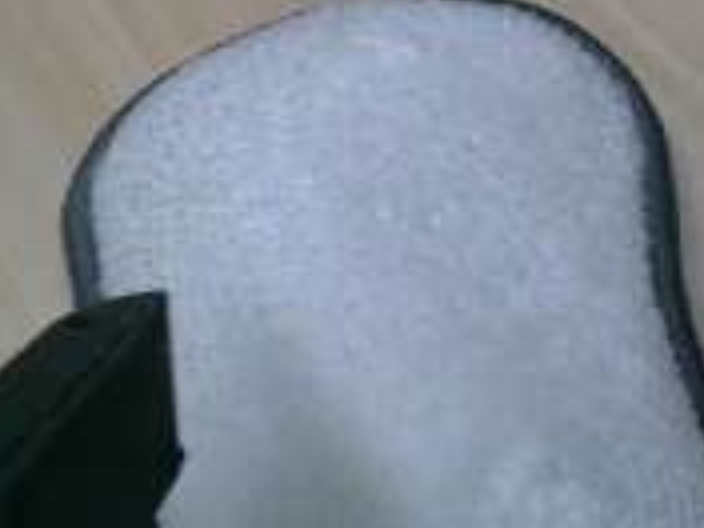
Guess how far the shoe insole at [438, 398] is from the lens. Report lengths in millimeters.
130mm
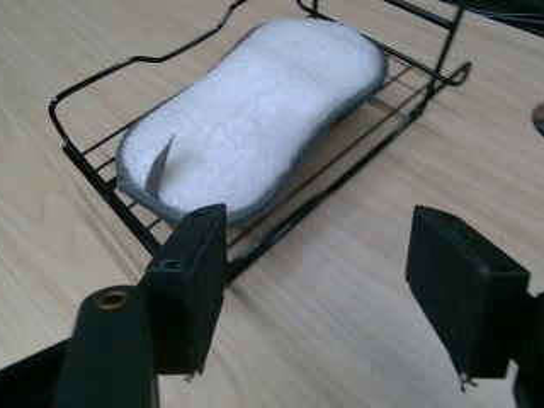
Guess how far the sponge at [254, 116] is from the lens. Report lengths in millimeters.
184mm
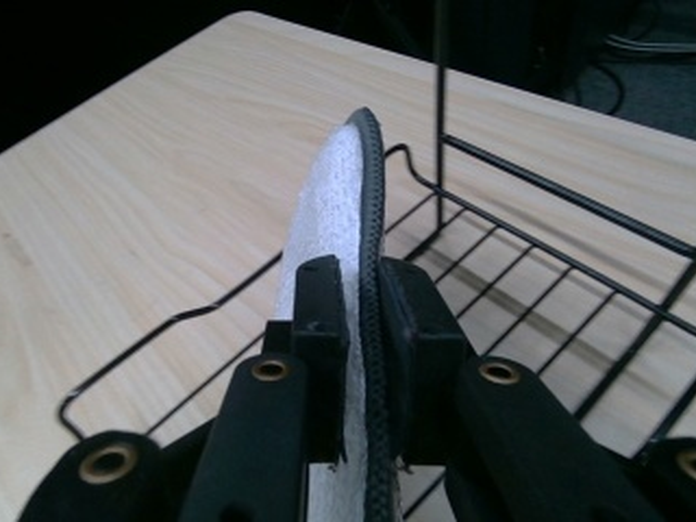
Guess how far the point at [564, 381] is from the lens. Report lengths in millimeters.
201mm
